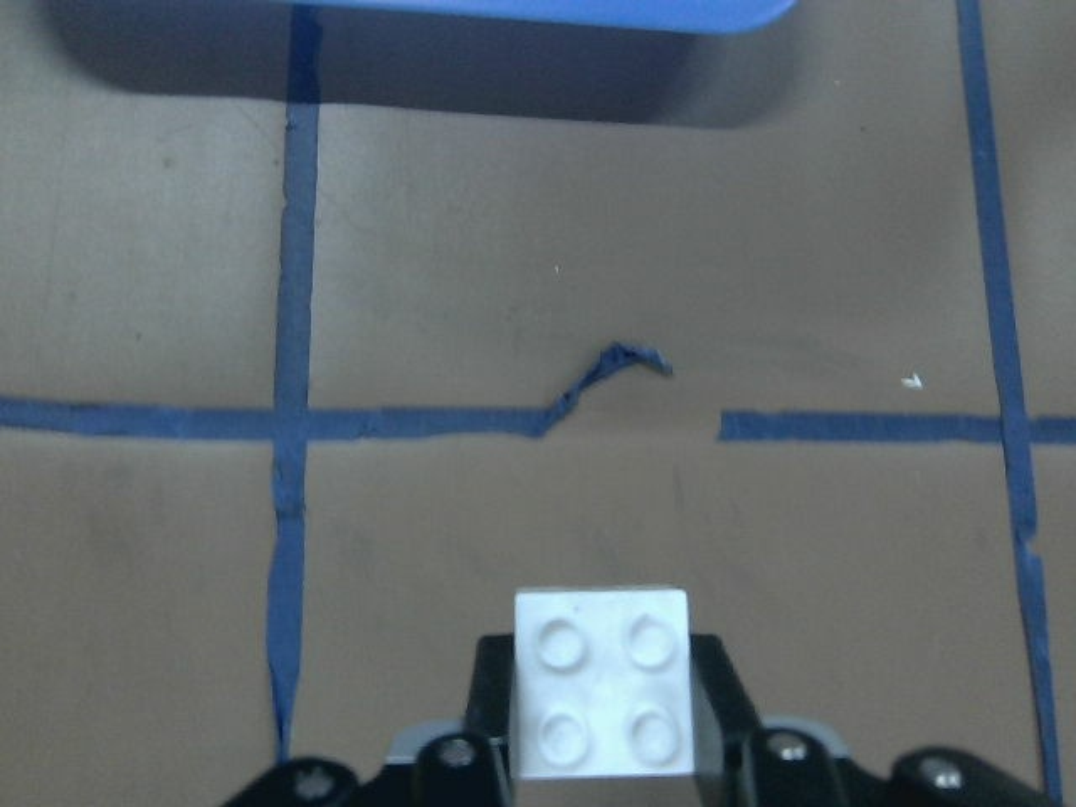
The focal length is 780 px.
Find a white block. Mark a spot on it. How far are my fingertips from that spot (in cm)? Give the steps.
Where the fingertips would meet: pixel (598, 685), depth ≈ 16.0 cm
White block: pixel (602, 656), depth ≈ 14.2 cm
Ahead = object depth - fingertip depth = 14.2 - 16.0 = -1.8 cm
Right of the fingertips ≈ -0.1 cm
Down from the fingertips ≈ -1.2 cm
Distance = √(ahead² + right² + down²) = √((-1.8)² + (-0.1)² + (-1.2)²) = 2.2 cm
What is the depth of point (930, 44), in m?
0.286
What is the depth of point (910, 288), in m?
0.269
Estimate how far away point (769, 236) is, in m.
0.266
